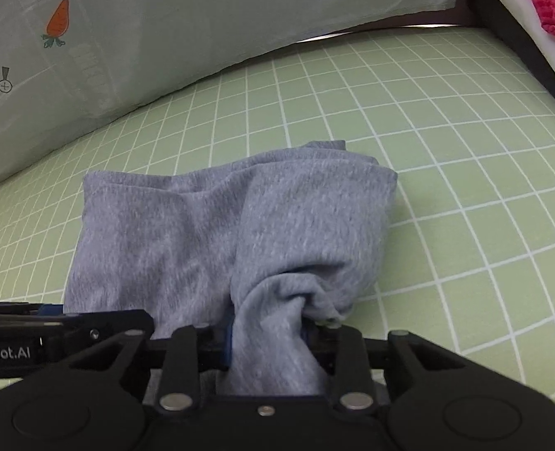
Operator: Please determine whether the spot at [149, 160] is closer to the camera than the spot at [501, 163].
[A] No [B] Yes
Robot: [A] No
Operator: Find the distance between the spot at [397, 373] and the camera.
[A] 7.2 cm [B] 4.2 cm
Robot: [A] 7.2 cm
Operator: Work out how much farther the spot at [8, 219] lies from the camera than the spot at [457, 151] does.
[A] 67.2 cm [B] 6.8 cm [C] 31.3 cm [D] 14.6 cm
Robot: [D] 14.6 cm
